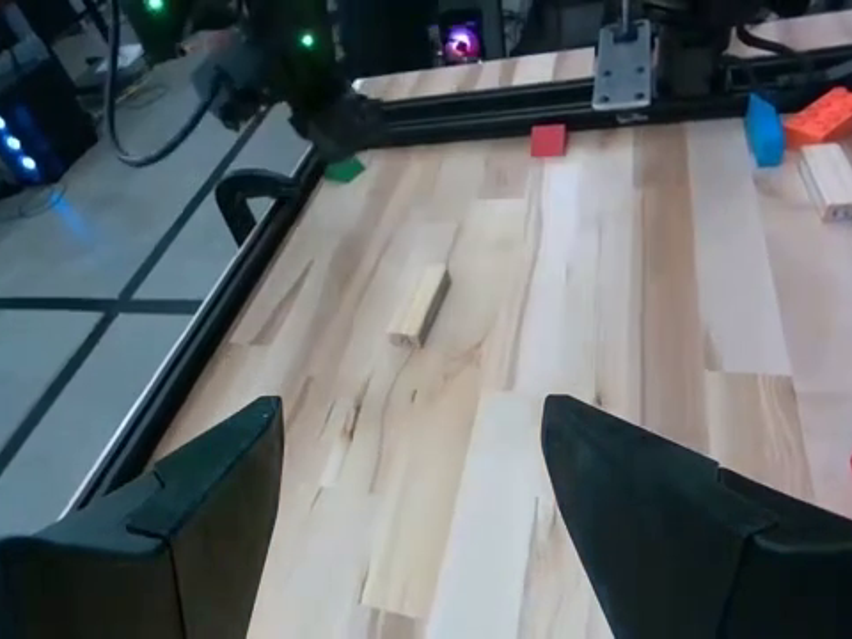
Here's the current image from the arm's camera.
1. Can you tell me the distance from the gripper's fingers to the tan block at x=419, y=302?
around 34cm
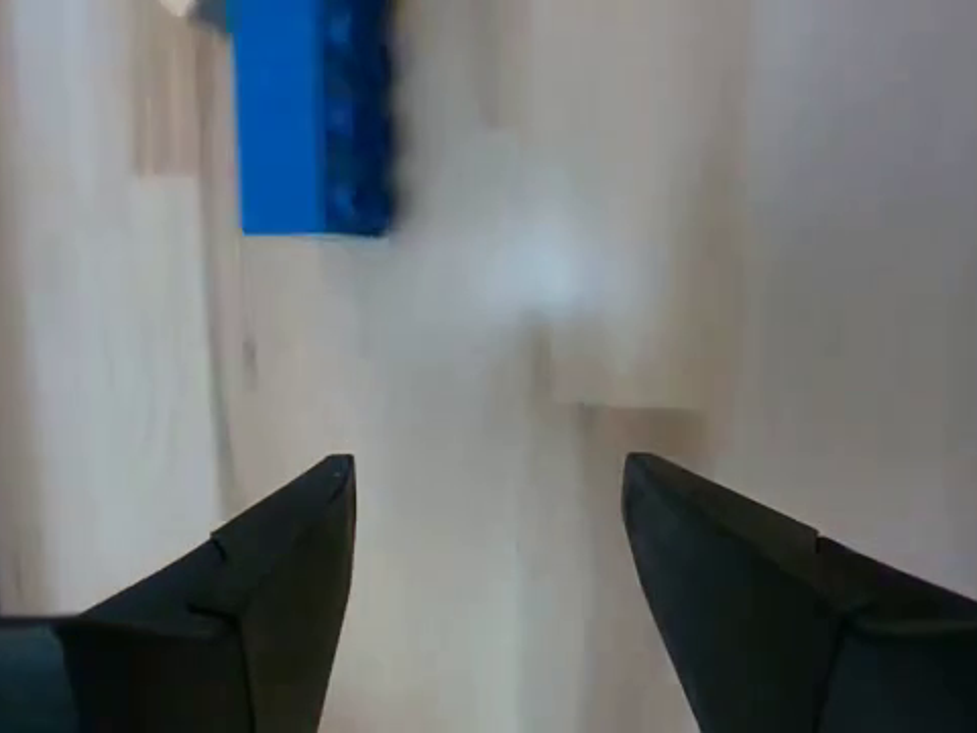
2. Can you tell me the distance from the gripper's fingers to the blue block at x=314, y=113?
around 8cm
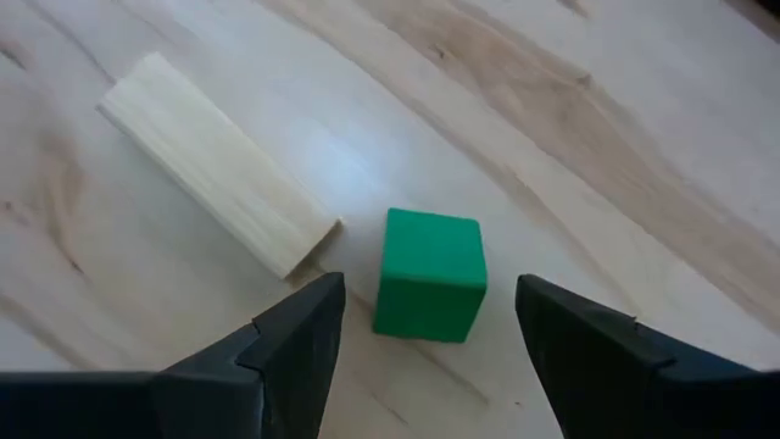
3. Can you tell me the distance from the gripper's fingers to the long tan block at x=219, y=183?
around 7cm
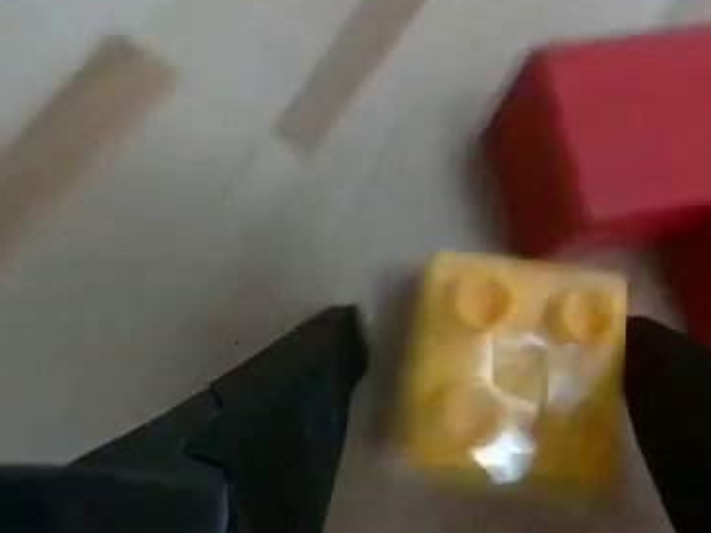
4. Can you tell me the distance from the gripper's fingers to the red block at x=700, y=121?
around 5cm
